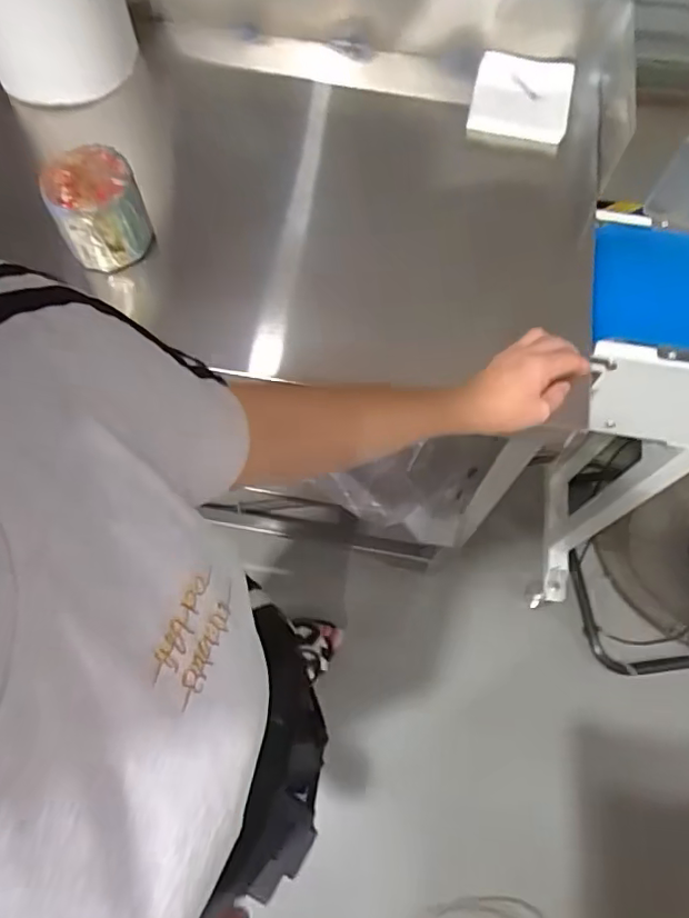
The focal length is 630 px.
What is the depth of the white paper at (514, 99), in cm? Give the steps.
Edge pixels: (472, 90), (570, 106)
Actual size ≈ 12.4 cm
Apparent size = √((570 − 472)² + (106 − 90)²) = 99 px
Depth = focal length × actual size / apparent size = 630 × 12.4 / 99 = 78.9 cm
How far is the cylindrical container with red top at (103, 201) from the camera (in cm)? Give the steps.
Edge pixels: (73, 148), (122, 270)
Actual size ≈ 13.1 cm
Apparent size = √((122 − 73)² + (270 − 148)²) = 131 px
Depth = focal length × actual size / apparent size = 630 × 13.1 / 131 = 63.0 cm
